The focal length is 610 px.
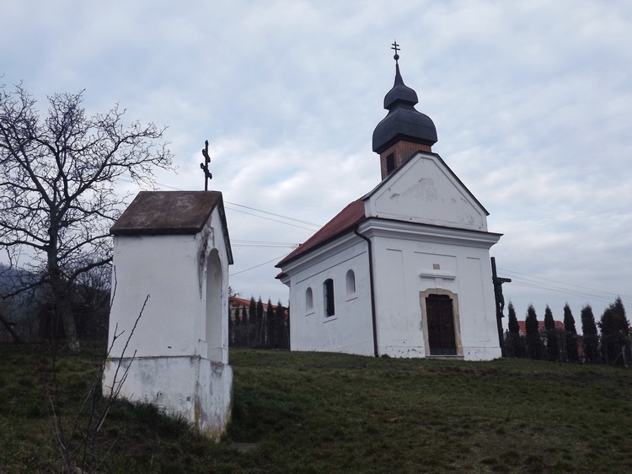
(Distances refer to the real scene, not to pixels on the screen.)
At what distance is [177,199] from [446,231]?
14318 mm

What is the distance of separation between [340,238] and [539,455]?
1479 cm

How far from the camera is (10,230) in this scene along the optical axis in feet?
46.4

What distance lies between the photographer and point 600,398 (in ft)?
43.8

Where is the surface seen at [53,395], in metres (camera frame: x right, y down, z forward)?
(-3.34, 2.01, 7.76)

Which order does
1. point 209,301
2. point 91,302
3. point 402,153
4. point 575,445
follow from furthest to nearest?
point 402,153 > point 91,302 > point 209,301 > point 575,445

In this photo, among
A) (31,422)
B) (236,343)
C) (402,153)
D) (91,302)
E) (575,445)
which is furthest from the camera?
(236,343)

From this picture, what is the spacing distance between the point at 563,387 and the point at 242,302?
45271mm

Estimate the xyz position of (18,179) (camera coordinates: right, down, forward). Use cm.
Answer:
(-713, -138, 1466)

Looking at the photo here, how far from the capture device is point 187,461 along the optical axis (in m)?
6.54

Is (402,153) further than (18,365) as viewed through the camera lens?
Yes

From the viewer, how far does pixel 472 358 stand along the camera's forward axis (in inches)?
830

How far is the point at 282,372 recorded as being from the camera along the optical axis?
13.6m

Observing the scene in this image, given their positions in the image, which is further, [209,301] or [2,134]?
[2,134]

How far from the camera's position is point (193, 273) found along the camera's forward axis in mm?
8094

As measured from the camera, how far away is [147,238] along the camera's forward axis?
325 inches

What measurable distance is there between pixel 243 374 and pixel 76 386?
4.74 metres

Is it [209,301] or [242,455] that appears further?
[209,301]

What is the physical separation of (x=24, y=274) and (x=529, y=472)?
1200 centimetres

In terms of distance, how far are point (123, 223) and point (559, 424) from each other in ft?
24.2

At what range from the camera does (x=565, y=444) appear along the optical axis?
8367 mm

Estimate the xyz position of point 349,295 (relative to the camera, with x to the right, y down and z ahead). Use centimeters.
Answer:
(118, 207, 2172)

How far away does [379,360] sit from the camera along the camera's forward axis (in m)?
17.4
